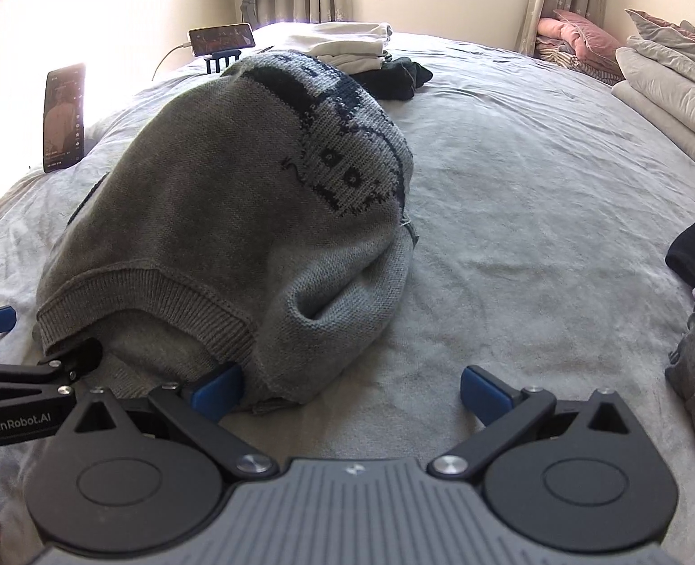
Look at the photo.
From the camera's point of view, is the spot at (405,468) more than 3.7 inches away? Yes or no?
no

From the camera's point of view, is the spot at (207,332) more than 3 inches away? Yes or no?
yes

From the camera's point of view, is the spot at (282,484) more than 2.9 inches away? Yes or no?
no

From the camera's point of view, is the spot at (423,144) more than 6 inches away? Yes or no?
yes

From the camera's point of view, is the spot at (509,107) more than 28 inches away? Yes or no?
no

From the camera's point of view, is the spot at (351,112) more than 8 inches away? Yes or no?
no

